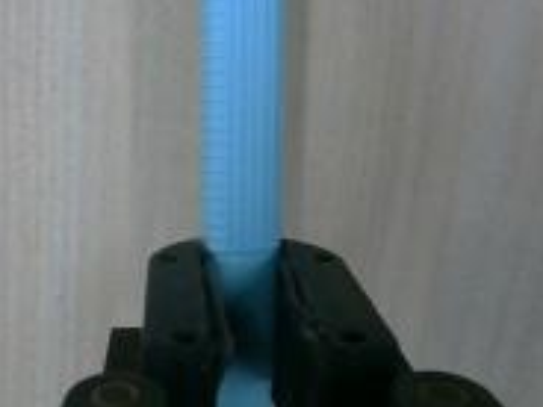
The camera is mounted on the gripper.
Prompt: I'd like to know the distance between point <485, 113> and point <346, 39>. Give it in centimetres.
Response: Straight line: 3.0 centimetres.

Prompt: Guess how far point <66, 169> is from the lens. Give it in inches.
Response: About 4.8 inches.

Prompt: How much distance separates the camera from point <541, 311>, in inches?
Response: That's 5.4 inches.

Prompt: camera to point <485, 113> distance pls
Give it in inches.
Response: Roughly 5.1 inches.

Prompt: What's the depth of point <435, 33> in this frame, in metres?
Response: Point <435, 33> sits about 0.126 metres away.

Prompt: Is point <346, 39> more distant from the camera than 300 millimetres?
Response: No

